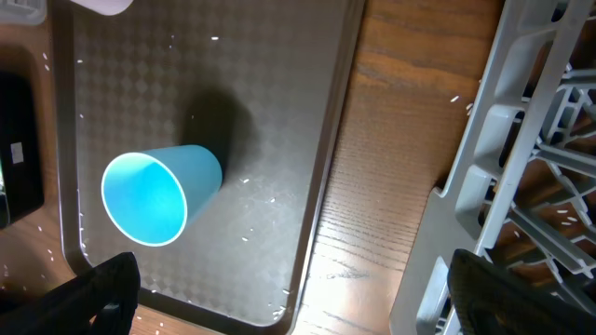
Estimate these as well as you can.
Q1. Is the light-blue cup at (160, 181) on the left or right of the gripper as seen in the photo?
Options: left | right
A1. left

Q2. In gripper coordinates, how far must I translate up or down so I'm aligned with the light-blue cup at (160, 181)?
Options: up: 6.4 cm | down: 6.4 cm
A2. down: 6.4 cm

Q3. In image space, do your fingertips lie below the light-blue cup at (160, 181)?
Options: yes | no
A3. yes

